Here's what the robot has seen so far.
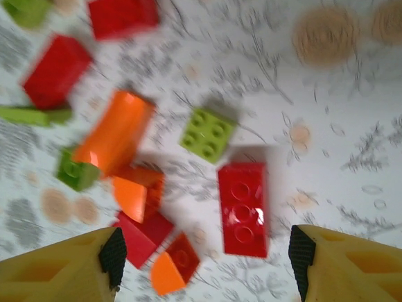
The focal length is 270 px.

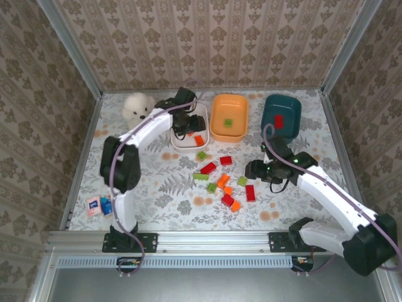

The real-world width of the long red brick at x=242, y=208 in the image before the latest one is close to 0.032 m.
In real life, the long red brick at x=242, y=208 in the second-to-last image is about 0.066 m long.
